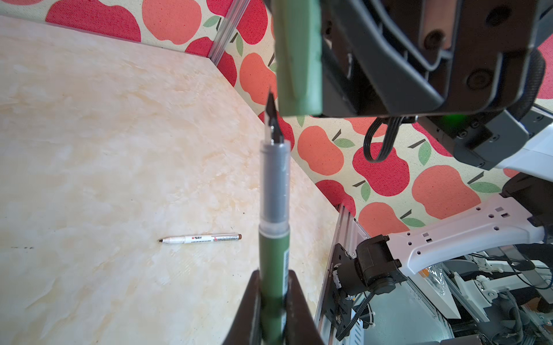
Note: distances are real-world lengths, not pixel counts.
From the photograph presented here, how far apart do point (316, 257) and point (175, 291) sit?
1.037 feet

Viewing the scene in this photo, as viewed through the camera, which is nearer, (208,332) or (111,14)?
(208,332)

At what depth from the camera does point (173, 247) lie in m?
0.275

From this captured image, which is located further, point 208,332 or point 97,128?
point 97,128

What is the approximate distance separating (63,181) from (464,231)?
1.924ft

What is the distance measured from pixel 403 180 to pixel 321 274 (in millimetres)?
406

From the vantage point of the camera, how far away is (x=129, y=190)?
28.2 cm

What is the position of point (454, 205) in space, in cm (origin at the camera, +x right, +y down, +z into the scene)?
(55.4, 10.7, 58.7)

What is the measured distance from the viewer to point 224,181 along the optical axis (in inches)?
16.21

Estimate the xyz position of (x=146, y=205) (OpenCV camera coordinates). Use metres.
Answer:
(-0.186, 0.051, 0.285)

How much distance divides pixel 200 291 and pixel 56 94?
0.349m

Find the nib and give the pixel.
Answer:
[273,119]

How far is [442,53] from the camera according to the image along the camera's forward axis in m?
0.076

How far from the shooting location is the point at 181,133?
0.411 m

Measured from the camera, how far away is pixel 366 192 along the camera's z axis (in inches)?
26.81

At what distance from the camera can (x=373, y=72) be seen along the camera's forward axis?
0.071 meters

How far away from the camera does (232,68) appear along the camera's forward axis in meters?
0.761

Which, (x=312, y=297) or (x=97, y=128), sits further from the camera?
(x=312, y=297)
